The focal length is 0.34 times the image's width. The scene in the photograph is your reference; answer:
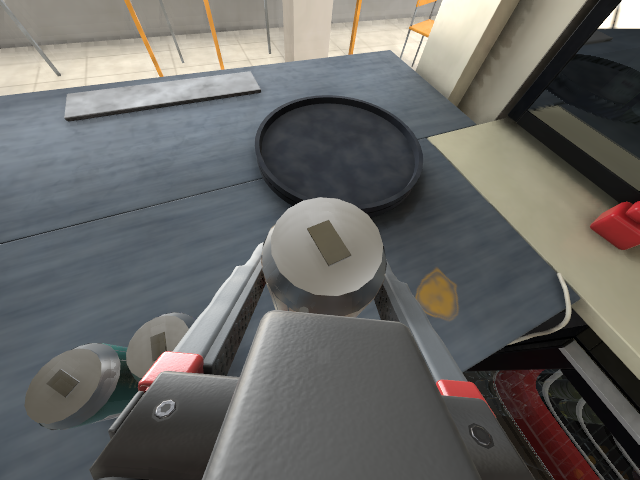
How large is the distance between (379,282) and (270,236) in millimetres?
59

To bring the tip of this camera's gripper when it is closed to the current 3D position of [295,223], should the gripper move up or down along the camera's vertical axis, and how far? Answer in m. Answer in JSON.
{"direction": "up", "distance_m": 0.022}

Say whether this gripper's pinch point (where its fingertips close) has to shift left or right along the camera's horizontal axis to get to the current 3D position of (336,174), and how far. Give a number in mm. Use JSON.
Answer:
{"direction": "right", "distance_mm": 33}

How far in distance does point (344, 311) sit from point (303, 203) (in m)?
0.058

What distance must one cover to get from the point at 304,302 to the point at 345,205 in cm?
5.4

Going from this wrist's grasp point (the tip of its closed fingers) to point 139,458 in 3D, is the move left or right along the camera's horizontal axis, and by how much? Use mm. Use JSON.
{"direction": "left", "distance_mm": 32}

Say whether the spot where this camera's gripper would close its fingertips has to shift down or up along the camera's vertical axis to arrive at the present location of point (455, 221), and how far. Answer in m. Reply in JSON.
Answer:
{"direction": "up", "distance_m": 0.050}

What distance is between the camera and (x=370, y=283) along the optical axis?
0.354ft

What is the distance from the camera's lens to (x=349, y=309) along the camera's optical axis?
0.355 ft

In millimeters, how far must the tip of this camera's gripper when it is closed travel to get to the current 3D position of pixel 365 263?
64

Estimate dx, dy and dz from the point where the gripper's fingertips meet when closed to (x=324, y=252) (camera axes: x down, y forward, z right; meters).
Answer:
(-0.008, -0.060, 0.001)

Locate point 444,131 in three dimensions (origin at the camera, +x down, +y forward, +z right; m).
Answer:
(-0.285, 0.616, 0.327)

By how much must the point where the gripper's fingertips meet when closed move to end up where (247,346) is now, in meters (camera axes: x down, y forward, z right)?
(0.134, 0.157, -0.101)

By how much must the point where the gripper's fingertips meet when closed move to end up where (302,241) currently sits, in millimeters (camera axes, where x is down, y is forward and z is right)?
(-13, -57, -9)

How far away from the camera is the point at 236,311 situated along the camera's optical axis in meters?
0.095

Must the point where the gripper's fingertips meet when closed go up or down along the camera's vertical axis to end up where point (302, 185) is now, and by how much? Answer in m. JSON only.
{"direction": "up", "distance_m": 0.119}

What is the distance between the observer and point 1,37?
2.362 meters

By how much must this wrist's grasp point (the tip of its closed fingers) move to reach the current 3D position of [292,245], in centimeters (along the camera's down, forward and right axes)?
(-1.1, -5.9, -1.4)

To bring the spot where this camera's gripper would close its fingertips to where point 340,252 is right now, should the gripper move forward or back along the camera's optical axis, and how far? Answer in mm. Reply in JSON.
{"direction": "back", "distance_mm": 60}

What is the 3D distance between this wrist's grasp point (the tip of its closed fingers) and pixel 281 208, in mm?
299
